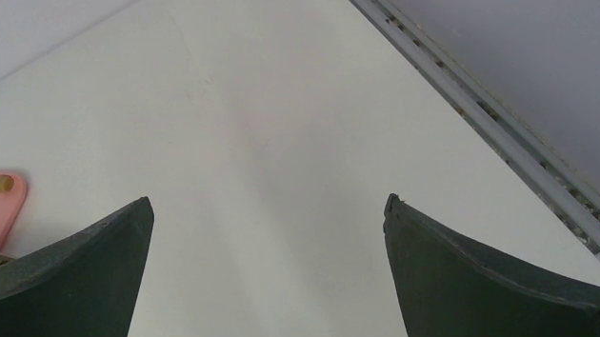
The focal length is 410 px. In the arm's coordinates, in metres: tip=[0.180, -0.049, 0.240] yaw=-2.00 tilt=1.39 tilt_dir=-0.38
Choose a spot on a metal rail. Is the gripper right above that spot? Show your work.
Metal rail: at (483, 112)
Spot straight below the gripper: (346, 306)
Gap right in the picture ≈ 0.159 m
Gap up in the picture ≈ 0.196 m
Picture right, in the arm's axes = (cos(yaw), sin(yaw)) = (cos(-2.00), sin(-2.00)) = (-0.416, -0.909)
Picture up, in the arm's axes = (-sin(yaw), cos(yaw)) = (0.909, -0.416)
Move = gap right * picture right + gap up * picture up = 0.159 * (-0.416, -0.909) + 0.196 * (0.909, -0.416) = (0.112, -0.226) m
Goal = tip + move = (0.180, -0.049) + (0.112, -0.226) = (0.292, -0.275) m
Distance to move = sqrt(0.112^2 + (-0.226)^2) = 0.252 m
Lined up (within 0.02 m)? 0.252 >= 0.02, so no
